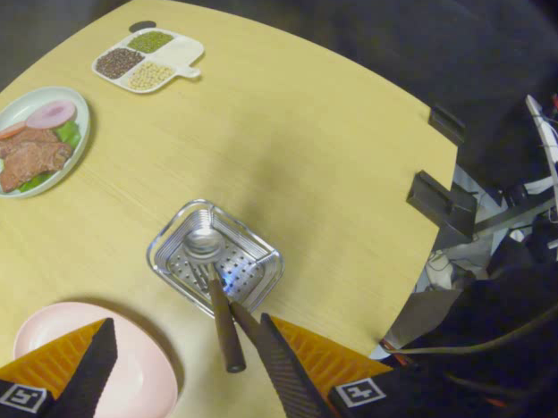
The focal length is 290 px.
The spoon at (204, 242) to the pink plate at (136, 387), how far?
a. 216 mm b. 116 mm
a. 216 mm
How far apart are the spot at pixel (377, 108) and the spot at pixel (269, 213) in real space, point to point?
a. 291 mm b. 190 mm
a. 291 mm
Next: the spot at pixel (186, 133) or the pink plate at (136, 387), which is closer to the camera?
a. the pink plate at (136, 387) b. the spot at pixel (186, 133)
a. the pink plate at (136, 387)
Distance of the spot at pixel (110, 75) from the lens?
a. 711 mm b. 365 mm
b. 365 mm
